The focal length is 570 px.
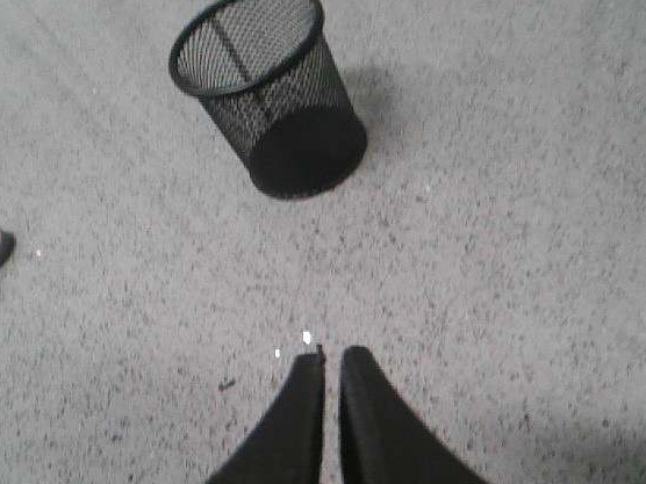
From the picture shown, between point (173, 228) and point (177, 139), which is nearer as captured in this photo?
point (173, 228)

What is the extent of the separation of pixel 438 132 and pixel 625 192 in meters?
0.11

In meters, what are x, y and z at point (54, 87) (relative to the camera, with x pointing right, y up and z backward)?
(-0.248, 0.143, -0.534)

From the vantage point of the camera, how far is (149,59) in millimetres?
507

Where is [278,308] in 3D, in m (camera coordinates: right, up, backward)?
(-0.025, -0.037, -0.317)

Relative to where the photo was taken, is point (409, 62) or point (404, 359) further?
point (409, 62)

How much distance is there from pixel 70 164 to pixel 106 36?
0.17 meters

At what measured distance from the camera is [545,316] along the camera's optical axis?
0.868ft

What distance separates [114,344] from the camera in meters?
0.34

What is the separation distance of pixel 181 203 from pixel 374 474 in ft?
1.11

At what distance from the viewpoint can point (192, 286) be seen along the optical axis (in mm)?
346

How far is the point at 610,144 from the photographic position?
304mm

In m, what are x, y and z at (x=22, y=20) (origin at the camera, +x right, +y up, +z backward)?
(-0.330, 0.244, -0.637)

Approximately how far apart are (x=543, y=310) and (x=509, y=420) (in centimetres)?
5.5

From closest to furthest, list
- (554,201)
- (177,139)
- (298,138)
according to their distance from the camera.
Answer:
(554,201), (298,138), (177,139)

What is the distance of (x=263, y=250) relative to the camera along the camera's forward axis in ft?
1.13

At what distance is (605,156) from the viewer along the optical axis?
300 mm

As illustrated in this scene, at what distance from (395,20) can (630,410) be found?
1.024 ft

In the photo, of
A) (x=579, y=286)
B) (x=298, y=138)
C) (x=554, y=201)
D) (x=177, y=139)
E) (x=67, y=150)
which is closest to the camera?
(x=579, y=286)

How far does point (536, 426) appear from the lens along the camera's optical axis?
0.24 metres

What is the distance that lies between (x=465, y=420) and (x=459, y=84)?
21.6 centimetres

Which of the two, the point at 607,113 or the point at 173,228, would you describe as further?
the point at 173,228

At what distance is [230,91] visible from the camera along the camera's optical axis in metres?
0.28
